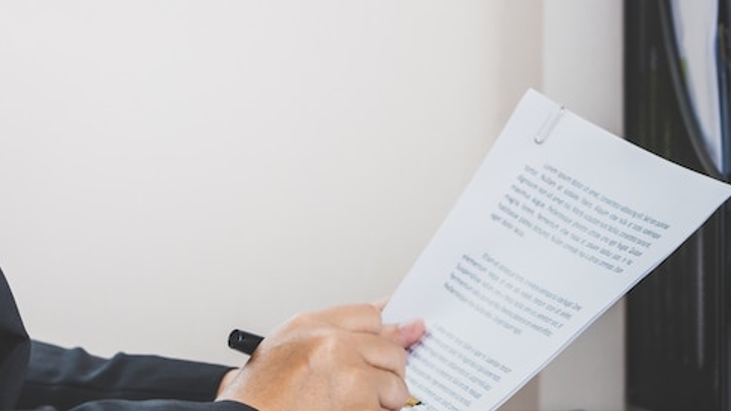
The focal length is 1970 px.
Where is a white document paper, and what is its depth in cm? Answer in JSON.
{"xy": [525, 271], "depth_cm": 112.9}
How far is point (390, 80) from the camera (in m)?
1.589
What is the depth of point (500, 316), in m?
1.138
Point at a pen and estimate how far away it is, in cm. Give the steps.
Pixel: (254, 339)
Edges: (229, 336), (420, 404)
Size in pixels = √((420 - 229)² + (404 - 336)²) = 203 px
Actual size ≈ 12.1 cm
Depth = focal length × actual size / size in pixels = 1970 × 12.1 / 203 = 117.4 cm
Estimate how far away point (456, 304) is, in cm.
116.4
